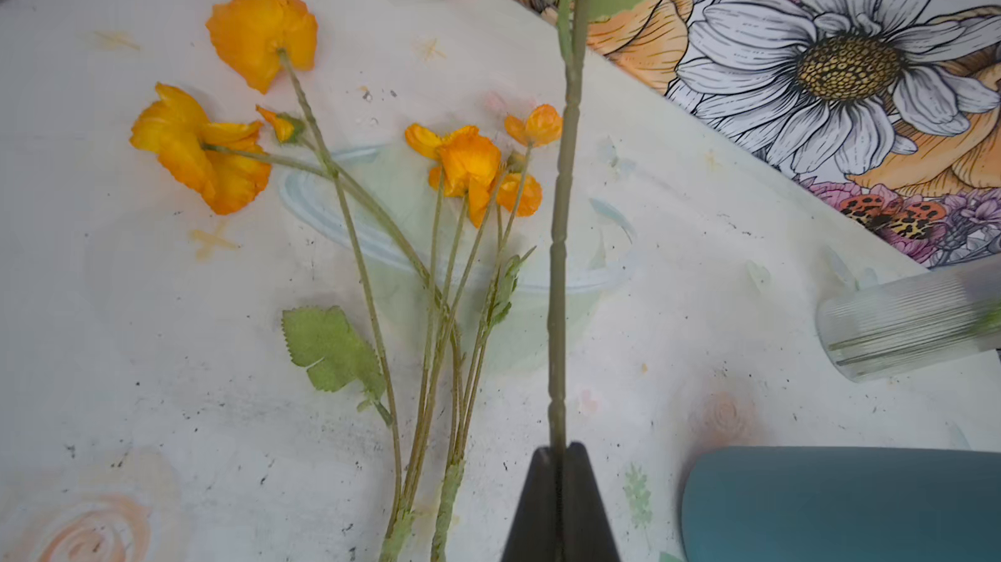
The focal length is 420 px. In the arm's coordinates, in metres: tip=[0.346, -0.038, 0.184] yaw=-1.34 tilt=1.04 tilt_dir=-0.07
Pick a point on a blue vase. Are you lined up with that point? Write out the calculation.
Blue vase: pixel (824, 534)
Going straight down, the gripper lands at: (415, 480)
Offset right in the image ~ 0.185 m
Offset up in the image ~ -0.024 m
Image right, in the arm's axes = (cos(yaw), sin(yaw)) = (cos(-1.34), sin(-1.34)) = (0.229, -0.973)
Image up, in the arm's axes = (-sin(yaw), cos(yaw)) = (0.973, 0.229)
Move = offset right * image right + offset up * image up = 0.185 * (0.229, -0.973) + (-0.024) * (0.973, 0.229) = (0.019, -0.186) m
Target = tip + move = (0.346, -0.038) + (0.019, -0.186) = (0.365, -0.224) m
Length of the move = sqrt(0.019**2 + (-0.186)**2) = 0.187 m
Lined up (within 0.02 m)? 0.187 >= 0.02, so no
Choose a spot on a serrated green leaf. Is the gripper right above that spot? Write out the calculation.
Serrated green leaf: pixel (327, 348)
Going straight down, the gripper lands at: (415, 480)
Offset right in the image ~ -0.056 m
Offset up in the image ~ 0.055 m
Image right, in the arm's axes = (cos(yaw), sin(yaw)) = (cos(-1.34), sin(-1.34)) = (0.229, -0.973)
Image up, in the arm's axes = (-sin(yaw), cos(yaw)) = (0.973, 0.229)
Move = offset right * image right + offset up * image up = -0.056 * (0.229, -0.973) + 0.055 * (0.973, 0.229) = (0.041, 0.067) m
Target = tip + move = (0.346, -0.038) + (0.041, 0.067) = (0.387, 0.029) m
Length of the move = sqrt(0.041**2 + 0.067**2) = 0.079 m
Lined up (within 0.02 m)? 0.079 >= 0.02, so no
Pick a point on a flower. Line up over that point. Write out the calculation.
Flower: pixel (264, 22)
Going straight down, the gripper lands at: (415, 480)
Offset right in the image ~ -0.130 m
Offset up in the image ~ 0.228 m
Image right, in the arm's axes = (cos(yaw), sin(yaw)) = (cos(-1.34), sin(-1.34)) = (0.229, -0.973)
Image up, in the arm's axes = (-sin(yaw), cos(yaw)) = (0.973, 0.229)
Move = offset right * image right + offset up * image up = -0.130 * (0.229, -0.973) + 0.228 * (0.973, 0.229) = (0.192, 0.179) m
Target = tip + move = (0.346, -0.038) + (0.192, 0.179) = (0.538, 0.141) m
Length of the move = sqrt(0.192**2 + 0.179**2) = 0.262 m
Lined up before moving (within 0.02 m)? 0.262 >= 0.02, so no
